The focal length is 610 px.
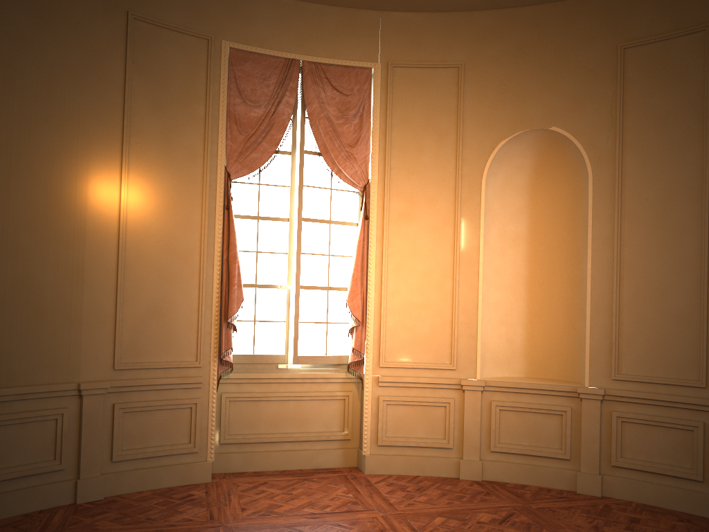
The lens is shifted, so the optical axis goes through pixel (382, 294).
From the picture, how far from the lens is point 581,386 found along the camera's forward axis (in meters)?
5.23

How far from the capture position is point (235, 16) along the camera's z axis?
5.33 metres

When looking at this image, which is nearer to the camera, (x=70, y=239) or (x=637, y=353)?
(x=70, y=239)

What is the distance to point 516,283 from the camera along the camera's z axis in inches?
231

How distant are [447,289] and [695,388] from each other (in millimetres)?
2160

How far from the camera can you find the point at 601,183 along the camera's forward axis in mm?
5217

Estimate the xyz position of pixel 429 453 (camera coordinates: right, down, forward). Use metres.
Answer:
(0.43, 1.45, 5.59)

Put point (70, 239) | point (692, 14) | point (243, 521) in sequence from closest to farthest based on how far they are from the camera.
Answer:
point (243, 521) < point (70, 239) < point (692, 14)

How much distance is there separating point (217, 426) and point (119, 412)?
95 centimetres

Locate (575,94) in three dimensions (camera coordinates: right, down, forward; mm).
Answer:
(1672, -1738, 5344)

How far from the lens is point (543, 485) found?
5.31 metres

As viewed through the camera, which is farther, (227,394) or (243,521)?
(227,394)

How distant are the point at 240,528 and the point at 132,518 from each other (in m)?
0.79

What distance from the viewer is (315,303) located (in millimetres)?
5672

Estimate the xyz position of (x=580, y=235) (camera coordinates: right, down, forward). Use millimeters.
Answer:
(1785, -534, 5543)

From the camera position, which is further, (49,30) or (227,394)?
(227,394)

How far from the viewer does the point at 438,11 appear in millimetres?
5678

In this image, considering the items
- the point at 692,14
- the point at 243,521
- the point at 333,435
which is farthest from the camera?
the point at 333,435

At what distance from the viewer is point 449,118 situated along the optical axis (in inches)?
223

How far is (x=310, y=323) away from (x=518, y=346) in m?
1.99

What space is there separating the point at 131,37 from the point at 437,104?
8.64ft

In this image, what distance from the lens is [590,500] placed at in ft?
16.3

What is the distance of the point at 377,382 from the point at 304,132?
2.38 metres
